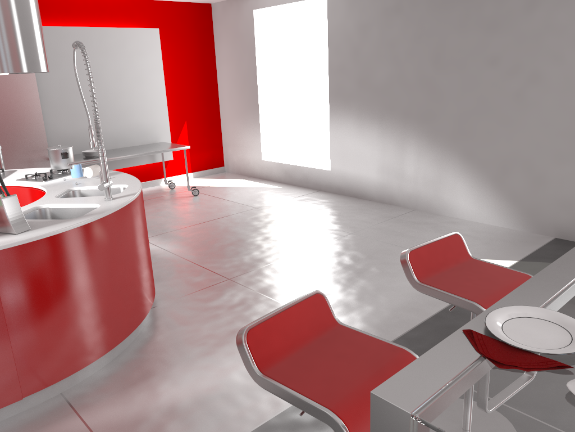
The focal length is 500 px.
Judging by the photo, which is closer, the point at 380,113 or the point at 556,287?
the point at 556,287

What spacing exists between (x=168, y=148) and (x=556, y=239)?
4.55 metres

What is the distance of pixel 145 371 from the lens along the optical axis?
9.19 feet

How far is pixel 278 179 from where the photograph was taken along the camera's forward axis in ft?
24.1

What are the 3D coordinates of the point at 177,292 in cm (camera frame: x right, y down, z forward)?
(-84, 58, 379)

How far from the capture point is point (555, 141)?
4395mm

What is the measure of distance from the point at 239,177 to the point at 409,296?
15.4ft

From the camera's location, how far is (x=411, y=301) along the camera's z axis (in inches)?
137

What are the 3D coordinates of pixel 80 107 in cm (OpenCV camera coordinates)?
(-260, -137, 627)

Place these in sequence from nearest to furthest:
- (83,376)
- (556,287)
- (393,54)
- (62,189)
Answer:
(556,287)
(83,376)
(62,189)
(393,54)

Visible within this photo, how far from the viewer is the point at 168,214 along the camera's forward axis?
5.94 metres

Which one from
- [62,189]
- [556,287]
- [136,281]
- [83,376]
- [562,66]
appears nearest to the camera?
[556,287]

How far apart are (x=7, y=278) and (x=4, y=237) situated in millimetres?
206

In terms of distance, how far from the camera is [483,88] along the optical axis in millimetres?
4765

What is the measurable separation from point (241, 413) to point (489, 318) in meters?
1.61

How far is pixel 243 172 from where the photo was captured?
793cm

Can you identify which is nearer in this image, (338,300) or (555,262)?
(555,262)

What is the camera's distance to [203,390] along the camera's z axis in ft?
8.57

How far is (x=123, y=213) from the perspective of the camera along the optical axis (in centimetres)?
292

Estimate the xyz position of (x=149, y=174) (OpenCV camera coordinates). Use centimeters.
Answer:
(-205, -62, 740)

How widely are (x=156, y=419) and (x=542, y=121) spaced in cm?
399

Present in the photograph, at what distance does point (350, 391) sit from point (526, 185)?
13.1 feet

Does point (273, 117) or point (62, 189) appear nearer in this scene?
point (62, 189)
